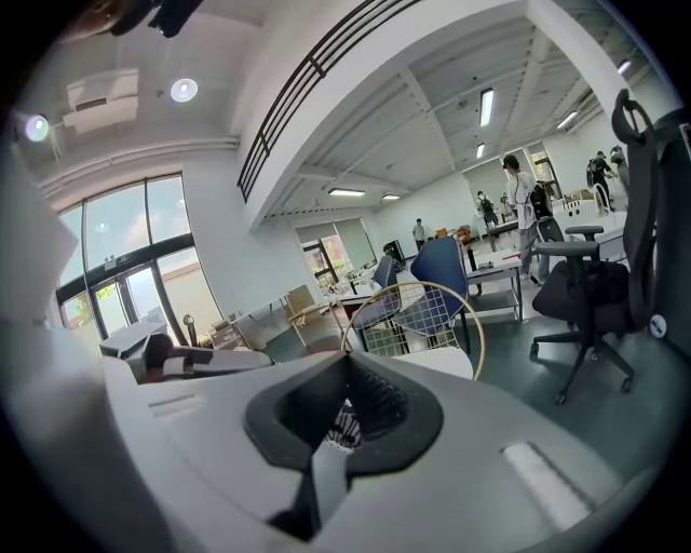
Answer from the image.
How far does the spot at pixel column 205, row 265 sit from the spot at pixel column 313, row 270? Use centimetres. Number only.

261.8

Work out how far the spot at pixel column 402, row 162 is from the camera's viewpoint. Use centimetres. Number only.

335.5

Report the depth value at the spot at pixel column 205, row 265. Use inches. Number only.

101.8

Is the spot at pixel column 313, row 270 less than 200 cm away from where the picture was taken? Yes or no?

no

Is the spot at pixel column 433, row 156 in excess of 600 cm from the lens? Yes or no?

no

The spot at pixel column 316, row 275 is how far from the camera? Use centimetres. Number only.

452.3

